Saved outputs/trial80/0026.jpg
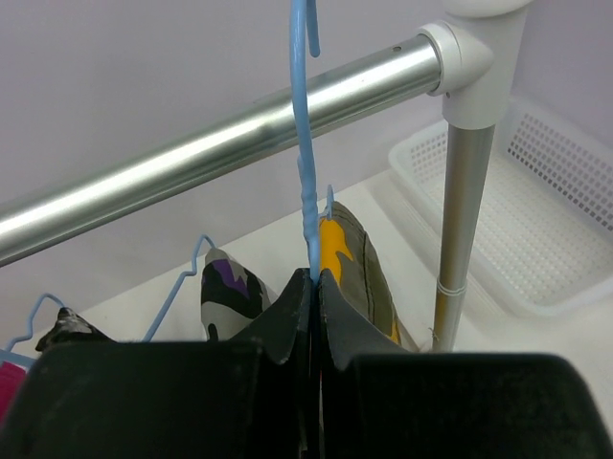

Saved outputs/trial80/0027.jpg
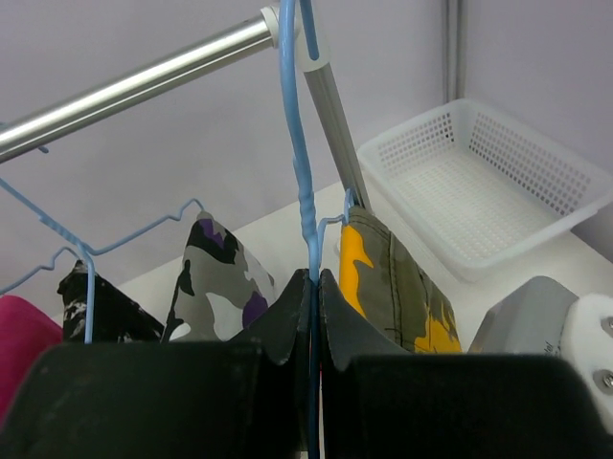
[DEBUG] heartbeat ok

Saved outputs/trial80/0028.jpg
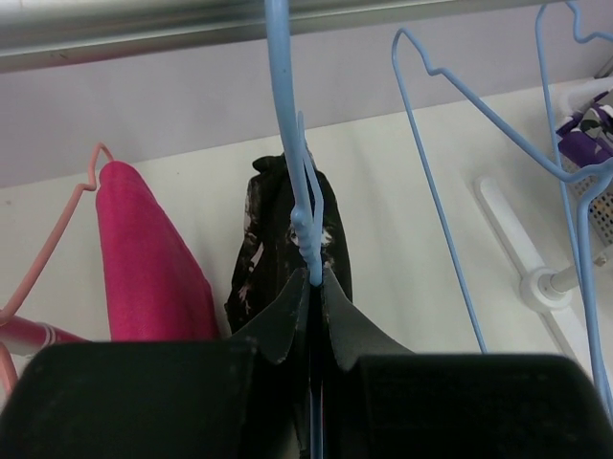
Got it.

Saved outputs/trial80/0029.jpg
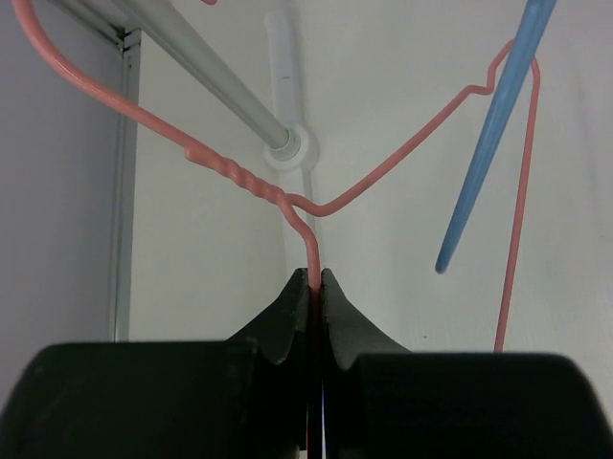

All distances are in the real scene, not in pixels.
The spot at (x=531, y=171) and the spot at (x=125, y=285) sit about 50.6 cm from each other.
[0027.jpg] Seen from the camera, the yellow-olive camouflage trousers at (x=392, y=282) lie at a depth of 32.2 cm.
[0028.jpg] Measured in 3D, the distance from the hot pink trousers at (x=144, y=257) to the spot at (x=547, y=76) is 74.5 cm.
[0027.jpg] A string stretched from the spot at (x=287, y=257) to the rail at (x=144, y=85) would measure 51.4 cm.
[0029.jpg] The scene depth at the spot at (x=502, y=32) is 36.3 cm.
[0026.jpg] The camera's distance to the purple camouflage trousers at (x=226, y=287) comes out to 35.5 cm.
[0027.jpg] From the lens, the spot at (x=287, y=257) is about 72.2 cm away.
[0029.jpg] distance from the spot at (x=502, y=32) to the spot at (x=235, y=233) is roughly 34.9 cm
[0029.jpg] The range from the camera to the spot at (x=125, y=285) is 51.6 cm.
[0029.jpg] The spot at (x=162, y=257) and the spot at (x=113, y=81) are 34.7 cm apart.
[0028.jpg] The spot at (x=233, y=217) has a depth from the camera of 56.0 cm.
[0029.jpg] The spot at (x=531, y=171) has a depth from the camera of 32.9 cm.
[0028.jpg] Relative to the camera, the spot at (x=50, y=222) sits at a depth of 54.6 cm.
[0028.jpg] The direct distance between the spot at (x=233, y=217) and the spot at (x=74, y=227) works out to 23.3 cm.
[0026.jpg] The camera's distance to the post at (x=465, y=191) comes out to 19.7 cm.
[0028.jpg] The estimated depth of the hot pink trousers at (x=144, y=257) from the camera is 26.9 cm.
